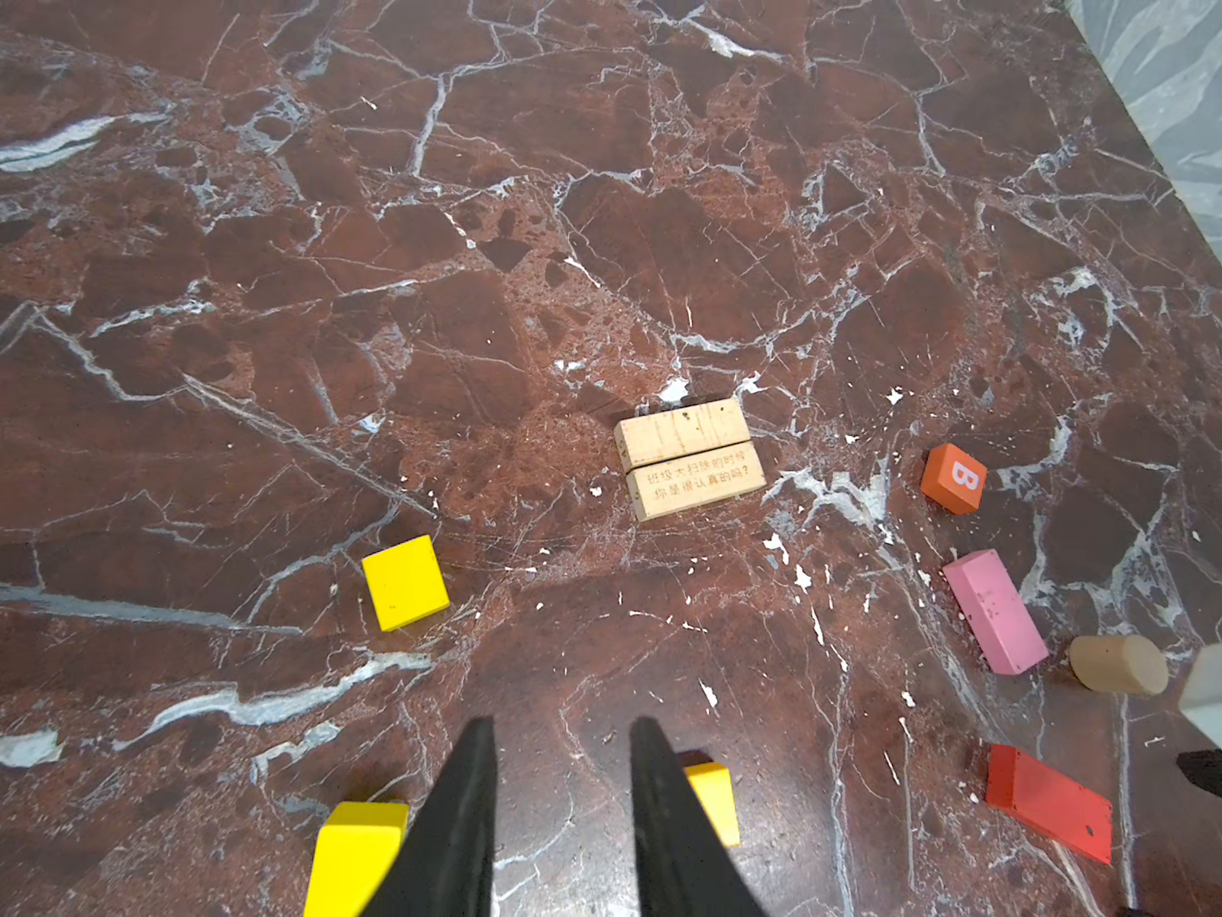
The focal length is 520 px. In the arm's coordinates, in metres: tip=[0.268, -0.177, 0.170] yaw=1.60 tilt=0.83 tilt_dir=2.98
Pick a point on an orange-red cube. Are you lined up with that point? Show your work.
Orange-red cube: at (953, 478)
Going straight down, the gripper lands at: (494, 695)
Offset right in the image ≈ 0.275 m
Offset up in the image ≈ 0.110 m
Image right, in the arm's axes = (cos(yaw), sin(yaw)) = (cos(1.60), sin(1.60)) = (-0.029, 1.000)
Image up, in the arm's axes = (-sin(yaw), cos(yaw)) = (-1.000, -0.029)
Move = offset right · image right + offset up · image up = 0.275 · (-0.029, 1.000) + 0.110 · (-1.000, -0.029) = (-0.118, 0.272) m
New position = tip + move = (0.268, -0.177) + (-0.118, 0.272) = (0.150, 0.095) m
Distance to move = √((-0.118)² + 0.272²) = 0.296 m
Lined up (within 0.02 m)? 0.296 ≥ 0.02, so no
